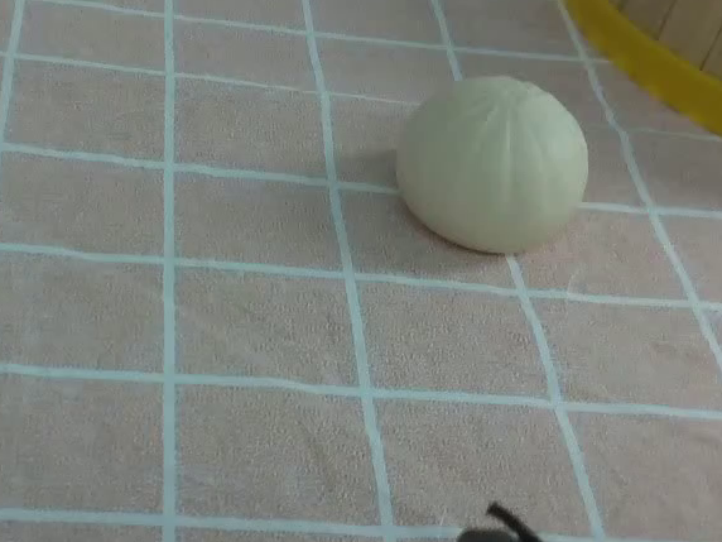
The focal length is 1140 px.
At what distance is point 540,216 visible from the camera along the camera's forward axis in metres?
0.31

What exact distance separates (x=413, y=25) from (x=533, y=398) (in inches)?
6.60

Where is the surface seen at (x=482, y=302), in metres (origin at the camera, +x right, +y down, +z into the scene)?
(0.032, 0.008, 0.307)

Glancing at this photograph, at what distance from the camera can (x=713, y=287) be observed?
33.3 cm

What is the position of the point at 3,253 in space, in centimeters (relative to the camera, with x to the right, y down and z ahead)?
(-9.0, -0.5, 27.9)

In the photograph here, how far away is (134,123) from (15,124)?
3.4cm

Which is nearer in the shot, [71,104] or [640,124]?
[71,104]

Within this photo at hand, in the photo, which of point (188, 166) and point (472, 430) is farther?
point (188, 166)

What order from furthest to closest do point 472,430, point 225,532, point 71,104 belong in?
1. point 71,104
2. point 472,430
3. point 225,532

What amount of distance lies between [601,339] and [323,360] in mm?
76

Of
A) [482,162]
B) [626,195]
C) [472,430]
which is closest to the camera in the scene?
[472,430]

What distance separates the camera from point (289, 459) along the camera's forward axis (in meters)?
0.25

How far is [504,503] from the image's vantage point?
25.9 cm

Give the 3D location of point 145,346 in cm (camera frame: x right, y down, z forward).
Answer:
(-5.1, 1.8, 26.8)

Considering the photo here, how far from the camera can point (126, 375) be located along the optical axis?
0.853 feet

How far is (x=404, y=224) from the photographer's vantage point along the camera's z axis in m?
0.32

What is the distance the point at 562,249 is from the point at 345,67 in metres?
0.10

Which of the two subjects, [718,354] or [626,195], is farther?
[626,195]

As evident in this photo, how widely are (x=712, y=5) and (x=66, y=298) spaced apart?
225 millimetres

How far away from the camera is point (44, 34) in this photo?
0.35m

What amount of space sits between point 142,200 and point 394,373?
85 mm

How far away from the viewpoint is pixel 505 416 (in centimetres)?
27.9

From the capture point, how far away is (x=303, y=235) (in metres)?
0.31
